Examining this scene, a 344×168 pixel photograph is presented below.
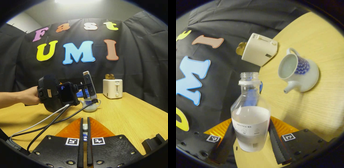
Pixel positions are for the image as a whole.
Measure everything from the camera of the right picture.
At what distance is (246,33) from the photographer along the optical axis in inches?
20.49

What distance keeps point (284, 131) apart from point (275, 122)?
3.2cm

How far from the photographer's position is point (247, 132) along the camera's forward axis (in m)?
0.08

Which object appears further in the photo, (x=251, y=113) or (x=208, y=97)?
(x=208, y=97)

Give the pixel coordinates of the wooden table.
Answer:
(323,100)

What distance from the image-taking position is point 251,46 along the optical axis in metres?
0.31

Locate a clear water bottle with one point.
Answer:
[250, 112]

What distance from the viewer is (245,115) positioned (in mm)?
88

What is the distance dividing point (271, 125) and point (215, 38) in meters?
0.75

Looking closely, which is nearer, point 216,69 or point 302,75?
point 302,75

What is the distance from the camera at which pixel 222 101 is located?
1.521 ft

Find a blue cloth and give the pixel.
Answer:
(261,86)

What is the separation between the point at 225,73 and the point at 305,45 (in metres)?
0.50

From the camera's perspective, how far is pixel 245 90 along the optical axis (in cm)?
10.4

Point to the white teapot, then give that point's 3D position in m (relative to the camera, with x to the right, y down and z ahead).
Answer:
[298,72], at (0.065, -0.022, 0.113)

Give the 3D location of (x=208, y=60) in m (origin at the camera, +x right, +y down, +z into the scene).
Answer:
(-0.371, -0.201, 0.432)

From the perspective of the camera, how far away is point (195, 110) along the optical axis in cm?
37.5

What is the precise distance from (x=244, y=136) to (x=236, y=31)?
77.9cm

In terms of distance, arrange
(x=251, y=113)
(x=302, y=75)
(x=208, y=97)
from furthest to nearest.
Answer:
(x=208, y=97), (x=302, y=75), (x=251, y=113)

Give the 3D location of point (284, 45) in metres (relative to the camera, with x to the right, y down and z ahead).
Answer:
(0.126, -0.209, 0.308)

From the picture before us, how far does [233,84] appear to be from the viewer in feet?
1.64
